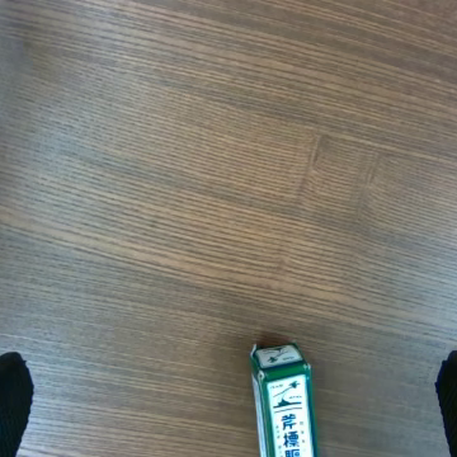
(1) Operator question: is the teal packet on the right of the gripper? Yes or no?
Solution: Yes
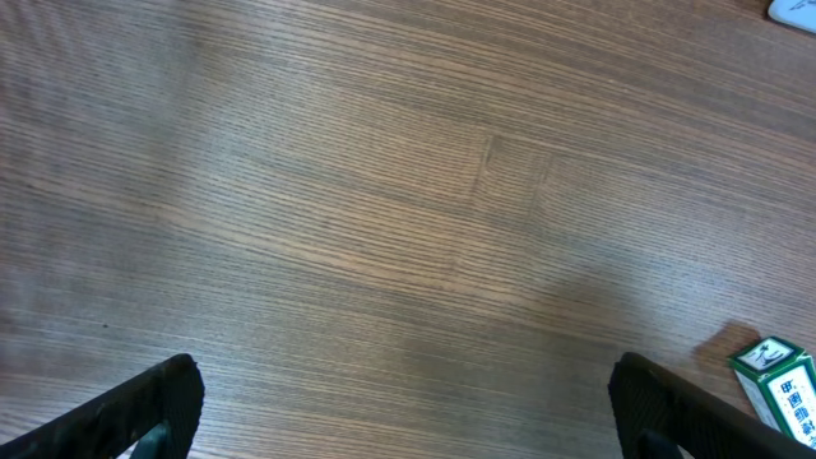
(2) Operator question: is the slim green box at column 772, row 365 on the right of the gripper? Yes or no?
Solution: Yes
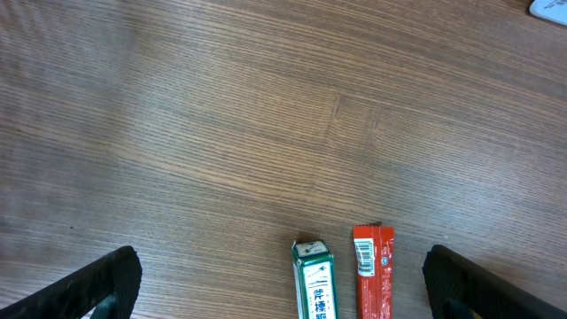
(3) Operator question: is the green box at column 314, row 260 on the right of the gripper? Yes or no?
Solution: Yes
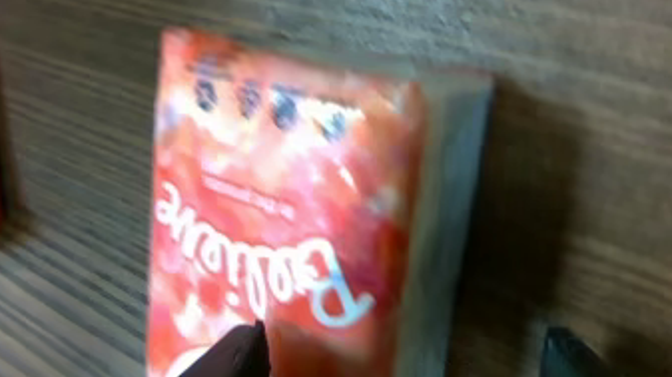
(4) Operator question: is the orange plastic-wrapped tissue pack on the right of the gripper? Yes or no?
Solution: No
